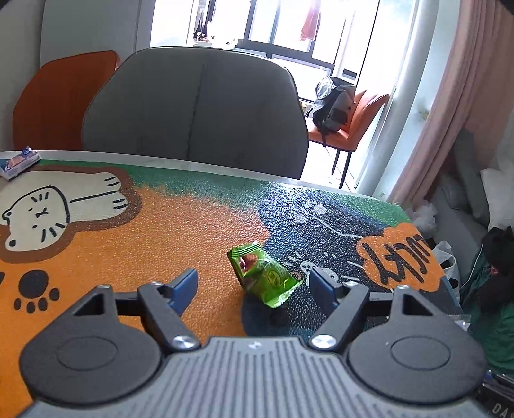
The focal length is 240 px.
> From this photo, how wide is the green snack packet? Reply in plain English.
Best guess: 0.025 m.
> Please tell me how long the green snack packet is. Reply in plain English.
It's 0.045 m long.
